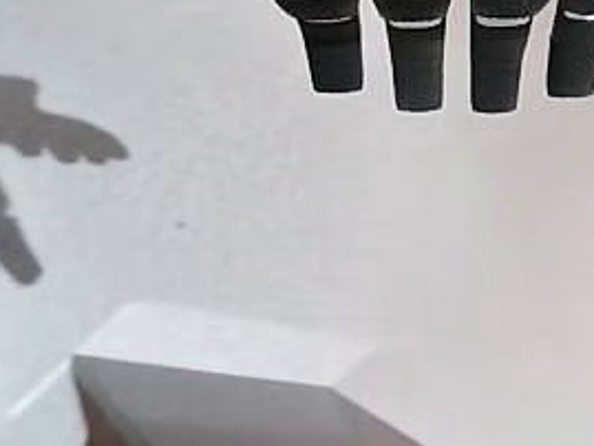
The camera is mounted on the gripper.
How far apart, point to point, are the point at x=133, y=433 and the point at x=248, y=336 in m? Return JSON. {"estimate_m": 0.229}
Tell me which of the point at x=40, y=232 and the point at x=502, y=230 sits nearer to the lens. Return JSON. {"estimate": "point at x=40, y=232"}
Can you estimate how far the point at x=354, y=301 is from the point at x=175, y=312 in m? Return JSON. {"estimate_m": 0.194}
Distance of the point at x=175, y=312 from the lens in m? Return JSON. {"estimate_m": 0.711}
In this image, which is closer: the point at x=561, y=290 or the point at x=354, y=301? Return JSON. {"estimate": "point at x=354, y=301"}
Could you tell me how far apart the point at x=502, y=230 and the point at x=561, y=290 really are in m? Return JSON. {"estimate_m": 0.144}
Could you estimate how far the point at x=133, y=433 is from the camera in m? Return JSON. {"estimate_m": 0.526}
